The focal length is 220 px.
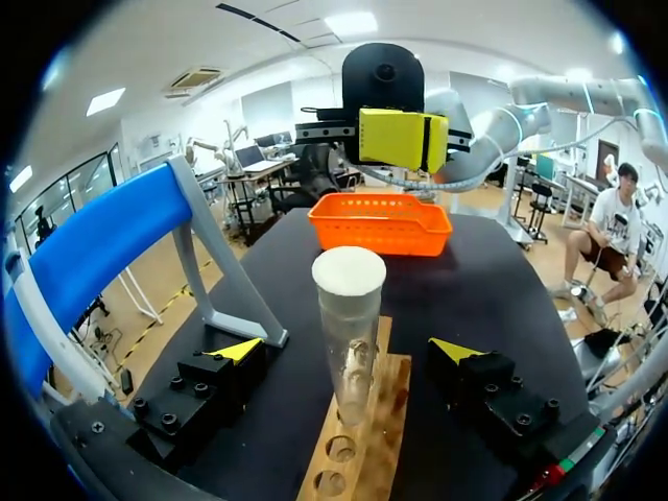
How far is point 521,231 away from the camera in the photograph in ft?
5.876

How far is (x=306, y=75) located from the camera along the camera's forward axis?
3.749m

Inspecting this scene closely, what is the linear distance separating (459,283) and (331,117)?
0.349m

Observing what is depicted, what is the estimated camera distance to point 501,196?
9.734 feet

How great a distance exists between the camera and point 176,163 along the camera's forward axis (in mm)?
163

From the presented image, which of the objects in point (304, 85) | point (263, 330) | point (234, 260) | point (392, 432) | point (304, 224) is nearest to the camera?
point (392, 432)

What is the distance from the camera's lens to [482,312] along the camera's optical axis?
0.303 metres

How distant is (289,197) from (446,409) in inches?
71.52

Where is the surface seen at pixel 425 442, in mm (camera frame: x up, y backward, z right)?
(-193, -165, 86)

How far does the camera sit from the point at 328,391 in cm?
23.2

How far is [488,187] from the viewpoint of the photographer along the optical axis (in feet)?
11.224

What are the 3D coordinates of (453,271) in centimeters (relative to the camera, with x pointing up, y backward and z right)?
(-2.1, -39.5, 21.3)

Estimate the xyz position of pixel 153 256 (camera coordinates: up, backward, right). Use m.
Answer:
(0.070, -2.329, -2.748)

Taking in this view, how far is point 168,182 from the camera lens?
158 millimetres

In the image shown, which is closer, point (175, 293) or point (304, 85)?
point (175, 293)

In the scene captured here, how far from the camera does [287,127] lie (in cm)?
477.8

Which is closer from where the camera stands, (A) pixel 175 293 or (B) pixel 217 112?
(A) pixel 175 293

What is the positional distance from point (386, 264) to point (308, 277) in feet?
0.507

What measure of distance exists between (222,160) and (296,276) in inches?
101.13

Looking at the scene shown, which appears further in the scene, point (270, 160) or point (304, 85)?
point (304, 85)

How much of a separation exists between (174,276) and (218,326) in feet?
7.264

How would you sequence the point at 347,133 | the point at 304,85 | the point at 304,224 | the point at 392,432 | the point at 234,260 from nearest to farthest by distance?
the point at 347,133 < the point at 392,432 < the point at 234,260 < the point at 304,224 < the point at 304,85

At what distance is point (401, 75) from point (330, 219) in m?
0.321
